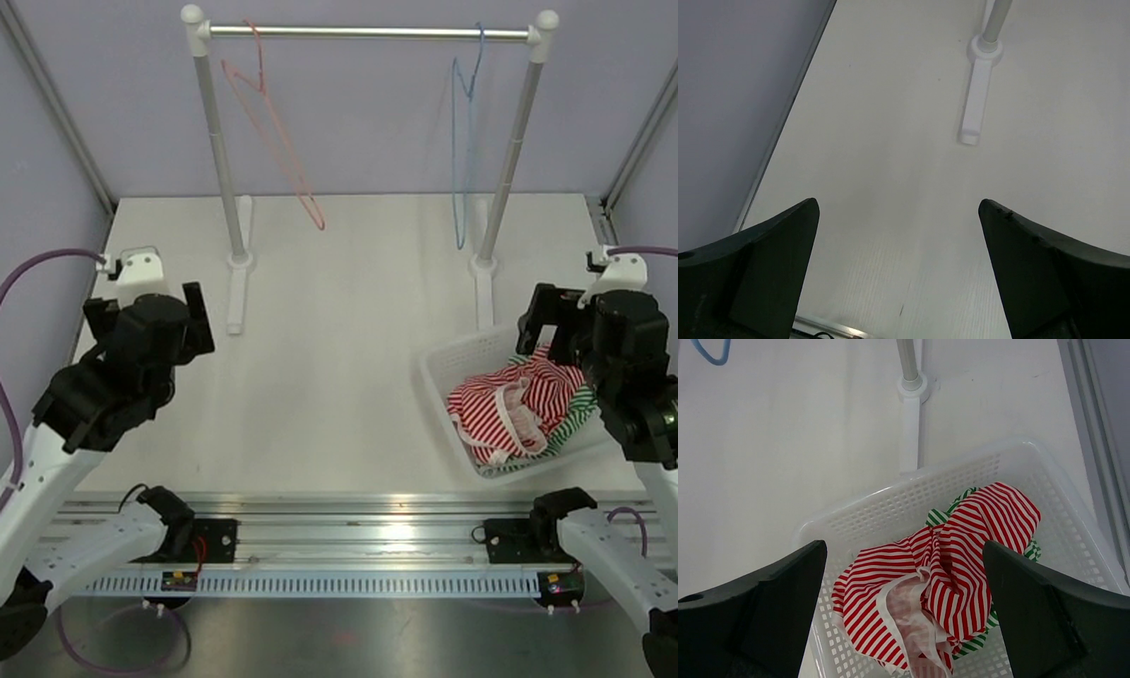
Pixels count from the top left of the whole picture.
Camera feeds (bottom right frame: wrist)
estimated depth of pixel (886, 596): 29.4cm
estimated depth of the green-striped garment @ (942, 515): 38.4cm
estimated depth of the white basket @ (883, 501): 36.4cm
estimated depth of pixel (1115, 581): 29.7cm
estimated depth of pixel (827, 427): 50.5cm
estimated depth of pixel (798, 459): 49.4cm
further back: pixel (1077, 583) or pixel (875, 367): pixel (875, 367)
pixel (738, 441) z-depth: 51.8cm
